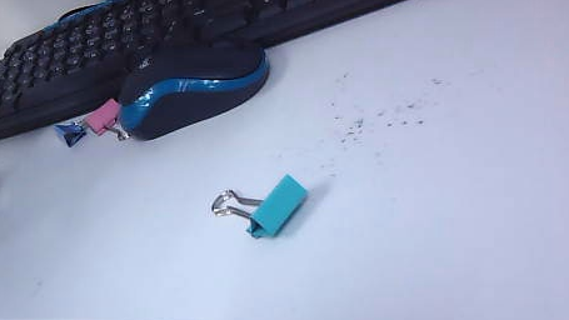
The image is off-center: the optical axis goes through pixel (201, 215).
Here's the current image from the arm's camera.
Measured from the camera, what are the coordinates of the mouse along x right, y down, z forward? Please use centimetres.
[-0.7, -7.6, 32.5]
